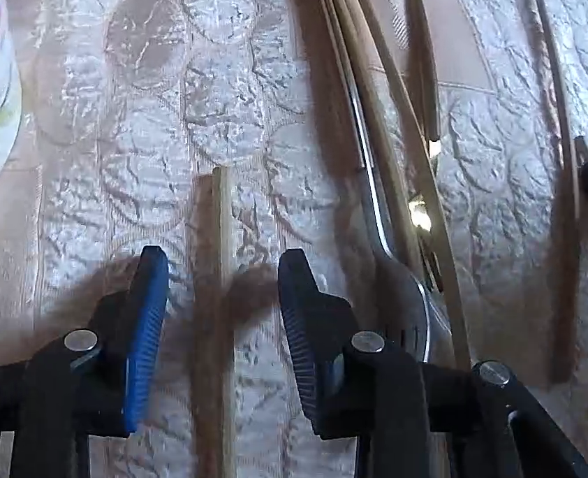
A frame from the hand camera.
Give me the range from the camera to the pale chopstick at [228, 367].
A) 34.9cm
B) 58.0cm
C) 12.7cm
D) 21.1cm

C)

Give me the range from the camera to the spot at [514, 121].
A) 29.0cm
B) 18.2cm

B)

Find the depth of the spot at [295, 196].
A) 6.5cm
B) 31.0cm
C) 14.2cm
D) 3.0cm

C)

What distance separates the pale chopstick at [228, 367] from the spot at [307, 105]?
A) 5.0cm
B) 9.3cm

B)

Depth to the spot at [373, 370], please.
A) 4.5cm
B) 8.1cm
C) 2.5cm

B)

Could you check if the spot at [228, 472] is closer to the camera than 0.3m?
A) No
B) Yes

B)

